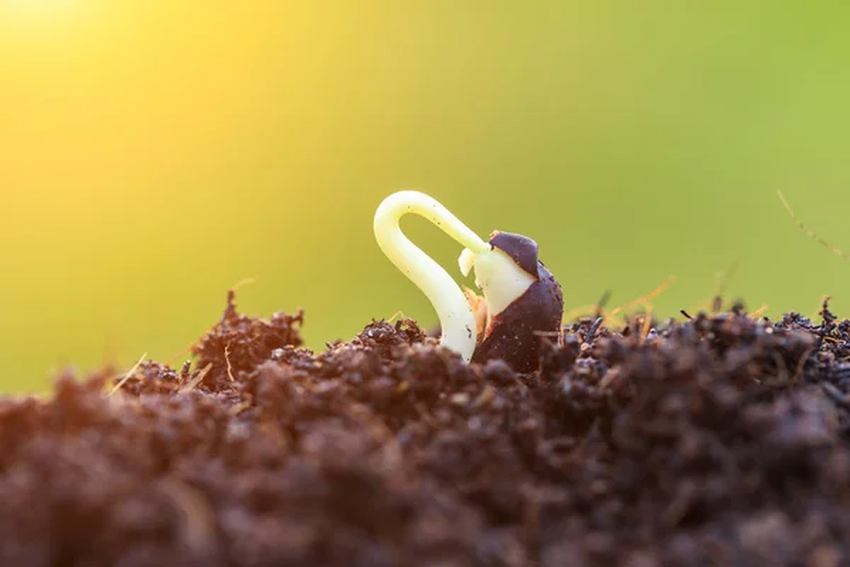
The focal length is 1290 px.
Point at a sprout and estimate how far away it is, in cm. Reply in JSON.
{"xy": [496, 277], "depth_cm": 14.6}
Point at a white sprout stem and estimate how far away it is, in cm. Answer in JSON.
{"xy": [428, 267], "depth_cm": 15.1}
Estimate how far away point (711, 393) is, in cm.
11.8
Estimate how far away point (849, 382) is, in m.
0.14
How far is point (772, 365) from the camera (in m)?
0.13
